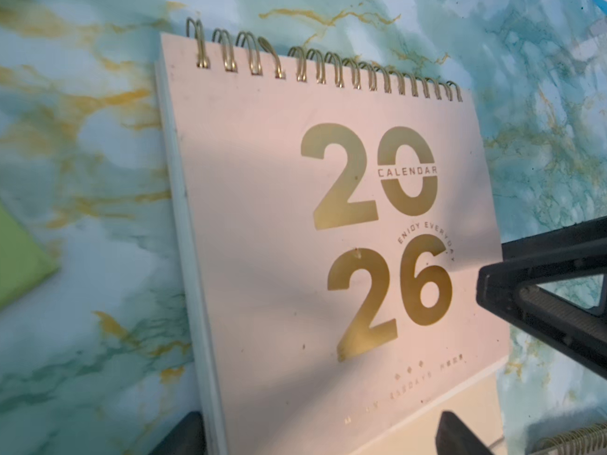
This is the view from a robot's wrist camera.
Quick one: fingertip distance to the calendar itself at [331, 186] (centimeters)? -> 7.8
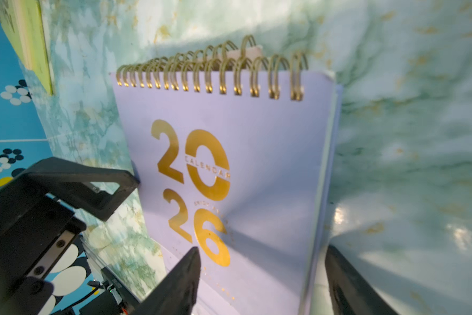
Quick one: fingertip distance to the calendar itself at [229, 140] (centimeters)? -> 6.0
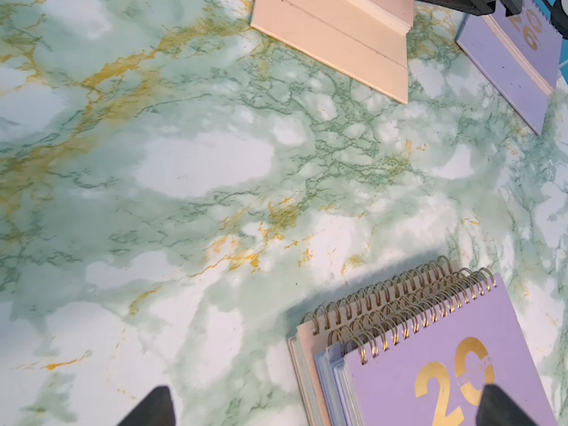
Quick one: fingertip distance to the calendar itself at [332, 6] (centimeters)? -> 31.6
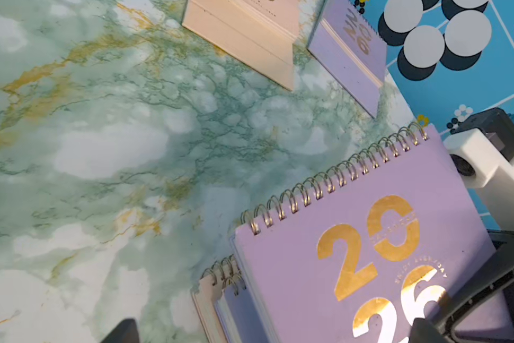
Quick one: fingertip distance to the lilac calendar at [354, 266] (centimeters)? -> 12.3
